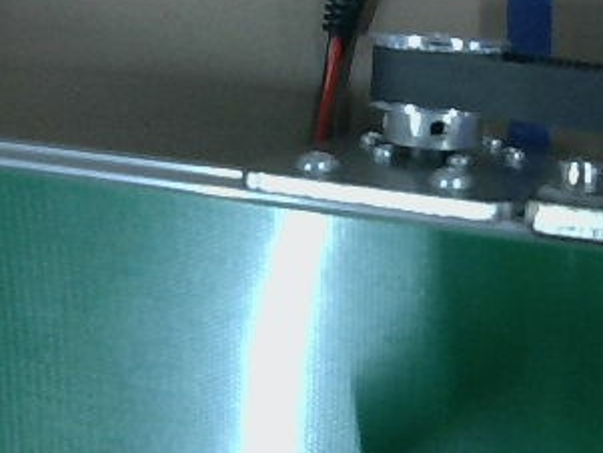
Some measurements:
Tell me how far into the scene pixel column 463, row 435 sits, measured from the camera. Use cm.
16.1 centimeters.
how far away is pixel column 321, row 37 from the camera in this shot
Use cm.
22.4 centimeters.
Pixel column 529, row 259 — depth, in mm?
149 millimeters.
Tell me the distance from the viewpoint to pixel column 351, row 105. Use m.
0.223 meters.
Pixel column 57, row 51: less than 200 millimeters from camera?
Nope.
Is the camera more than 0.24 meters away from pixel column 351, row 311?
Nope.
